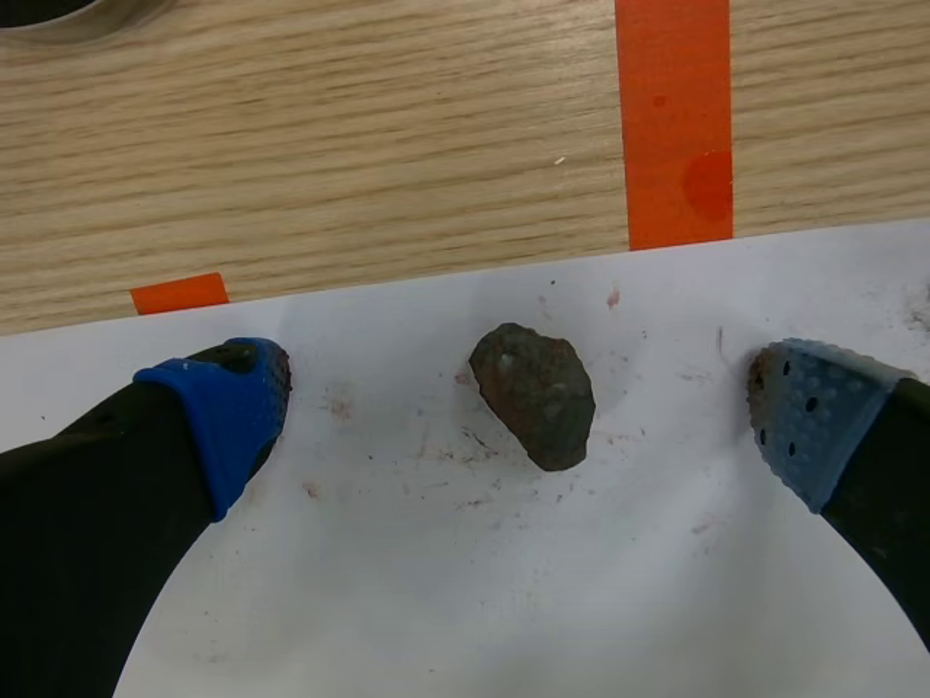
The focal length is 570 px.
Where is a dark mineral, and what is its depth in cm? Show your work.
Position in the image: (534, 381)
Endpoints: (498, 328), (585, 457)
Size in pixels = √((585 - 498)² + (457 - 328)²) = 156 px
Real size ≈ 3.1 cm
Depth = focal length × real size / size in pixels = 570 × 3.1 / 156 = 11.3 cm
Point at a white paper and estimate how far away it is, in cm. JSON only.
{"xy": [441, 567], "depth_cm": 13.4}
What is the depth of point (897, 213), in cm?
11.0
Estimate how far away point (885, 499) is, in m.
0.08
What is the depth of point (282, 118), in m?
0.11
